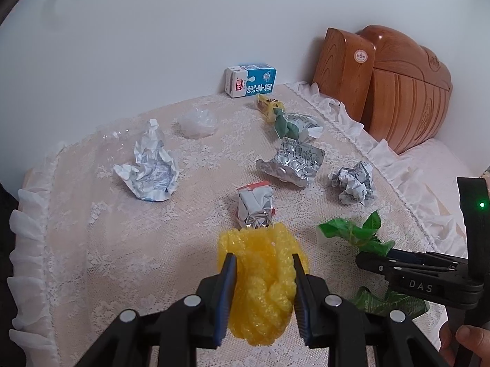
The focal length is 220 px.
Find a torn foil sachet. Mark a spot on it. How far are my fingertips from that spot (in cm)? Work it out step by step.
Where the fingertips would meet: pixel (261, 267), depth ≈ 13.1 cm
Torn foil sachet: pixel (254, 207), depth ≈ 22.7 cm
Forward = object depth - fingertip depth = 22.7 - 13.1 = 9.6 cm
Right of the fingertips ≈ -0.7 cm
Down from the fingertips ≈ -3.9 cm
Total distance = √(forward² + right² + down²) = √(9.6² + (-0.7)² + (-3.9)²) = 10.4 cm
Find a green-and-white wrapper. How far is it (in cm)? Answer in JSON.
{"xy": [293, 125], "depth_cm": 32.4}
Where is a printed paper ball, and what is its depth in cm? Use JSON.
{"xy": [354, 188], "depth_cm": 25.0}
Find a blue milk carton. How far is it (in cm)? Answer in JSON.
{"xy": [249, 80], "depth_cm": 38.5}
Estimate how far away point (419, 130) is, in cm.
82.3
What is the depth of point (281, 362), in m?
0.17
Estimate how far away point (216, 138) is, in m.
0.33
